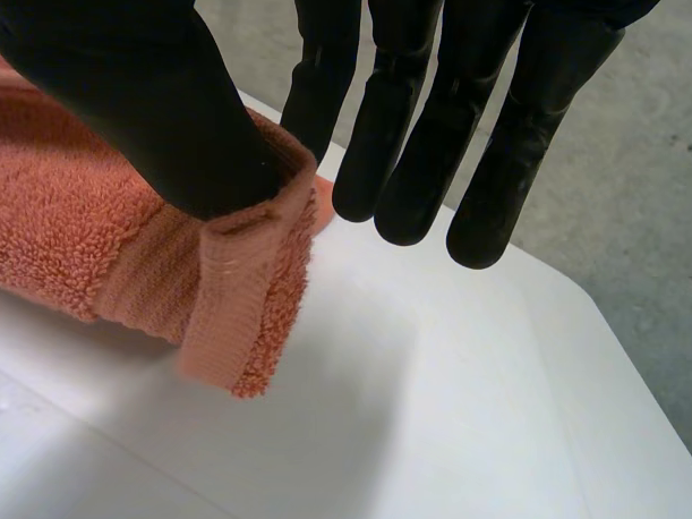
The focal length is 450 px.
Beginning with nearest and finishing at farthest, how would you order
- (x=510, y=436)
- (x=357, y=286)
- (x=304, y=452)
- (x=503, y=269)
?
(x=304, y=452)
(x=510, y=436)
(x=357, y=286)
(x=503, y=269)

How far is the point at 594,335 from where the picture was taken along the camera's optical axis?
1.475 ft

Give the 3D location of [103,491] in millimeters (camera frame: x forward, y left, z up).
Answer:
(121, 67, -64)

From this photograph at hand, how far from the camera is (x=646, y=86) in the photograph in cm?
52.4

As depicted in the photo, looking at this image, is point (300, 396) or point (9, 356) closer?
point (9, 356)

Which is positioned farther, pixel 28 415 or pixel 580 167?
pixel 580 167

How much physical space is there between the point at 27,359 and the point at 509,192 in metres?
0.157

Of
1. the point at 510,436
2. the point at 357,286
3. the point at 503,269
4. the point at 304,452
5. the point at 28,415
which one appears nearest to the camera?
the point at 28,415

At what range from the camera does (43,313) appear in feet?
0.526

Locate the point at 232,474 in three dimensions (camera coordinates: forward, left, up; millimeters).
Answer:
(143, 37, -69)

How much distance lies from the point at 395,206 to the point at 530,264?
495 millimetres

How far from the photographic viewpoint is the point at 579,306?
515 mm

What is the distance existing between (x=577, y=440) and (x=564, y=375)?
7.4cm

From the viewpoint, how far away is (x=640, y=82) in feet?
1.716

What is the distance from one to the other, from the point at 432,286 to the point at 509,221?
0.760 feet

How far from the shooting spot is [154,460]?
13.5 cm

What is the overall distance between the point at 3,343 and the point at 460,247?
0.486 ft

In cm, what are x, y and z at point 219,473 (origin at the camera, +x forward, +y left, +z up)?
(14.2, 4.0, -6.8)

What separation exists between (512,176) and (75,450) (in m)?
0.144

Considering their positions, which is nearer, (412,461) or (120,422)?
(120,422)

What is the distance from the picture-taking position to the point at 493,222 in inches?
4.58

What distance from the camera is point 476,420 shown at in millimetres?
228

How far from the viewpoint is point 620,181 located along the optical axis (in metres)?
0.565
